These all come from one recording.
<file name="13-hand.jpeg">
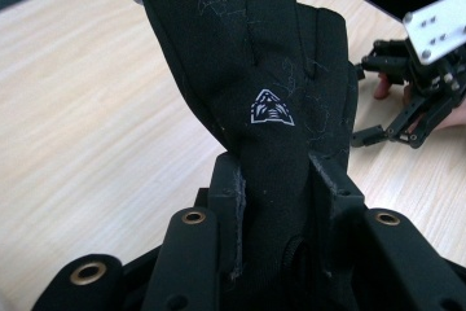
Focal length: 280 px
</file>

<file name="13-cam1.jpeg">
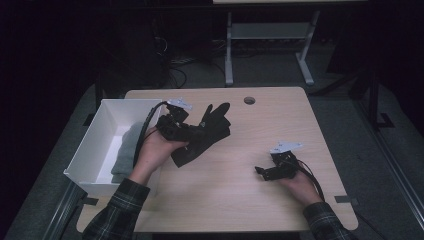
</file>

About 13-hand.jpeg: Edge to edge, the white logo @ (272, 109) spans 0.5in.
